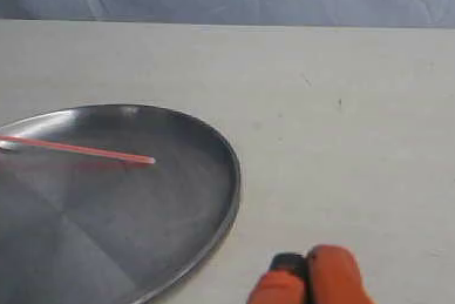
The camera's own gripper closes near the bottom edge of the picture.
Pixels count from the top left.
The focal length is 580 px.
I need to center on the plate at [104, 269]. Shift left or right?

To grasp the plate at [104, 269], the jaws have to slide left.

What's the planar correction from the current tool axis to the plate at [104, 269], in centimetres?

Aligning the claw with the plate at [104, 269] in the gripper's frame takes 12.0 cm left and 12.5 cm down.

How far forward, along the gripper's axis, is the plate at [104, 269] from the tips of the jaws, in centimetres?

The along-axis distance from the fingertips to the plate at [104, 269] works out to 20.7 cm.

